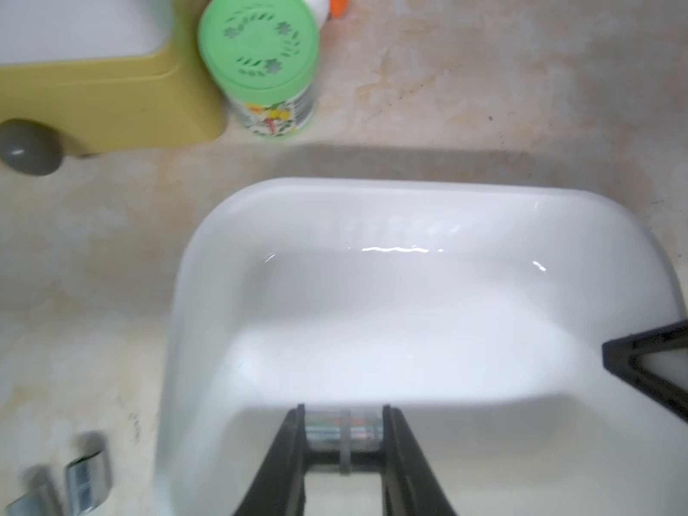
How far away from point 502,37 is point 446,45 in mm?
50

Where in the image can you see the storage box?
(395,189)

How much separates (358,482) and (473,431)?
0.081 metres

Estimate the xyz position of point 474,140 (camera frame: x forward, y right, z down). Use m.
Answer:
(0.222, 0.102, -0.085)

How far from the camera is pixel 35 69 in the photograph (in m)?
0.135

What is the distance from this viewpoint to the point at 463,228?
0.580 feet

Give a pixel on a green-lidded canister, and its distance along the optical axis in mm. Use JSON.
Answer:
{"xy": [259, 58], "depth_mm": 167}

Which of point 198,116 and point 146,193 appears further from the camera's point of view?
point 146,193

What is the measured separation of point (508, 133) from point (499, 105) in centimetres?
2.4

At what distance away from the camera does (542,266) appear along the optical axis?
20.3 centimetres

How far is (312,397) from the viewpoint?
0.186 m

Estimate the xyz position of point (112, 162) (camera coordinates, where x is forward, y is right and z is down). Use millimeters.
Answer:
(207, -162, -63)

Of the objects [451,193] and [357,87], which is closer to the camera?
[451,193]

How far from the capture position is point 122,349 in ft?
0.621

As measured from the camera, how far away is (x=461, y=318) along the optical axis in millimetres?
198

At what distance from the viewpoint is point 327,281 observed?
0.646 feet

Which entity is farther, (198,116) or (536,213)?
(198,116)

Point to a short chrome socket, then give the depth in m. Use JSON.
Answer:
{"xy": [328, 435], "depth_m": 0.076}

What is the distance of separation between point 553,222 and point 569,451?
14.5cm

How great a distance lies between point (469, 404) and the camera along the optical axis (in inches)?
7.50
